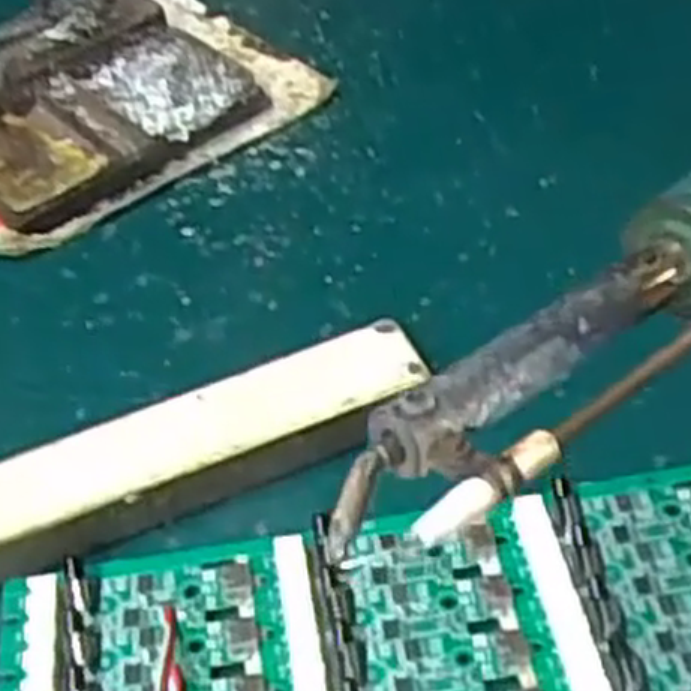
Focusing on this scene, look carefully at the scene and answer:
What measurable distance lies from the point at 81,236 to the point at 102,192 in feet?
0.06

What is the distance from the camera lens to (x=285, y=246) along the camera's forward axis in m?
0.39

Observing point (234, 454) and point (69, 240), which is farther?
point (69, 240)

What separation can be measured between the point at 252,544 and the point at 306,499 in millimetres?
20

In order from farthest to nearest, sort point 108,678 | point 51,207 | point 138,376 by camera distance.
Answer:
1. point 51,207
2. point 138,376
3. point 108,678

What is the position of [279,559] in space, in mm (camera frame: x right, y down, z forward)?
(-17, 55, 295)

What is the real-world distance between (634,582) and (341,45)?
0.27 m

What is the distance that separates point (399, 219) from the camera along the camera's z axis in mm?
401

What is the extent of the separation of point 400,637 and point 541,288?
139 millimetres

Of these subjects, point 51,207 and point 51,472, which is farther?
point 51,207

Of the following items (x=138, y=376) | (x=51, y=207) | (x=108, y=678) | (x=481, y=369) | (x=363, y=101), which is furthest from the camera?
(x=363, y=101)

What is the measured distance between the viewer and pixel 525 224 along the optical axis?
0.40 metres

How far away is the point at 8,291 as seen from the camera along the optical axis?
1.255 ft

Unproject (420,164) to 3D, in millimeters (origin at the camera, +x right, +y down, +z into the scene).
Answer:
(27, -66, 420)

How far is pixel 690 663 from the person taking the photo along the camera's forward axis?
0.27 m

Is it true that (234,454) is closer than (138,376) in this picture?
Yes

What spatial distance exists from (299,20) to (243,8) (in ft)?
0.10

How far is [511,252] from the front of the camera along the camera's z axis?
38.6 centimetres

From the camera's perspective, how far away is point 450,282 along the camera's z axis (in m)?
0.38

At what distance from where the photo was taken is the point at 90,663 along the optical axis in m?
0.28

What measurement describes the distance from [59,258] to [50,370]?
0.05m

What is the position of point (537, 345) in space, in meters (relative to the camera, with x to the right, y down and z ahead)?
(0.036, 0.000, 0.216)

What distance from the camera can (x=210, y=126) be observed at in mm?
422
